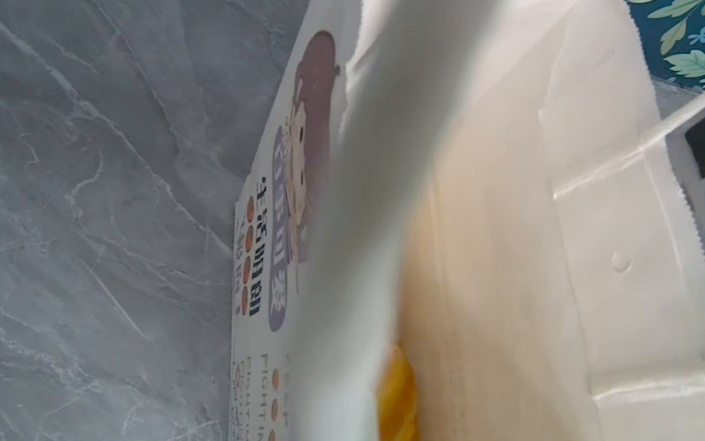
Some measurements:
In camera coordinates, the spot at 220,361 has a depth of 353 millimetres.
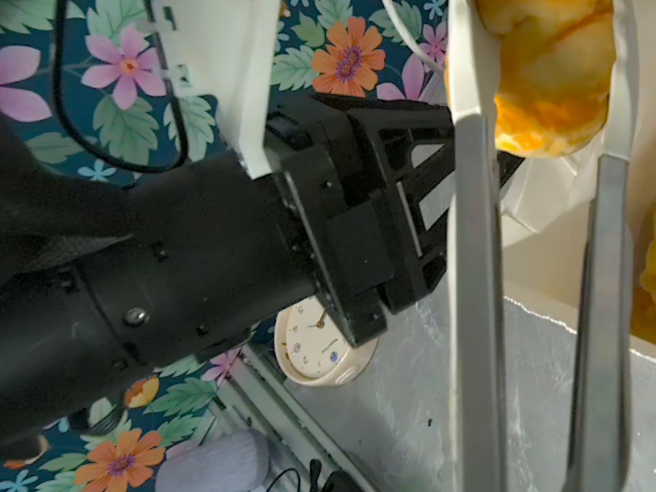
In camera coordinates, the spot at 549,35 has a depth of 125 millimetres.
